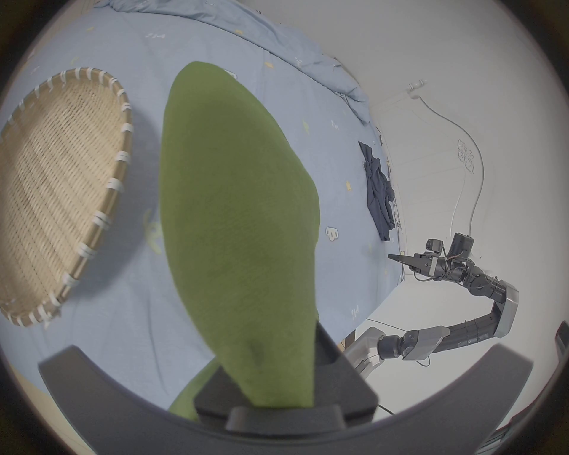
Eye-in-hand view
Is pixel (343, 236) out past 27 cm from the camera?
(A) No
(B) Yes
(B)
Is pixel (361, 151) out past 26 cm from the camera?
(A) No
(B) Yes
(B)
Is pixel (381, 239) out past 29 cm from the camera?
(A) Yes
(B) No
(A)
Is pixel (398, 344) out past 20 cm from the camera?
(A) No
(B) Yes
(B)
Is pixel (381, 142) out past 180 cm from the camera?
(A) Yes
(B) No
(B)
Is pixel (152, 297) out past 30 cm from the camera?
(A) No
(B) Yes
(A)
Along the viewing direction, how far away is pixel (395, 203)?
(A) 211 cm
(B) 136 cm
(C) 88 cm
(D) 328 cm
(C)
